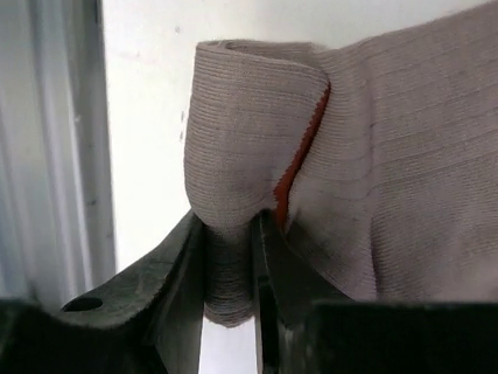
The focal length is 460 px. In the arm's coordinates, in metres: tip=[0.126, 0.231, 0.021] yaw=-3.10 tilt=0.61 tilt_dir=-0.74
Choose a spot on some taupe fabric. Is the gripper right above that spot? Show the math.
Taupe fabric: pixel (453, 180)
Where the gripper would land: (247, 198)
Gap right in the picture ≈ 0.063 m
Gap up in the picture ≈ 0.026 m
Picture right, in the arm's axes = (cos(yaw), sin(yaw)) = (cos(-3.10), sin(-3.10)) = (-0.999, -0.042)
Picture up, in the arm's axes = (-sin(yaw), cos(yaw)) = (0.042, -0.999)
Move = gap right × picture right + gap up × picture up = 0.063 × (-0.999, -0.042) + 0.026 × (0.042, -0.999) = (-0.062, -0.029) m
Goal = tip + move = (0.126, 0.231) + (-0.062, -0.029) = (0.064, 0.202) m
Distance to move = √((-0.062)² + (-0.029)²) = 0.068 m
Lined up (within 0.02 m)? 0.068 ≥ 0.02, so no
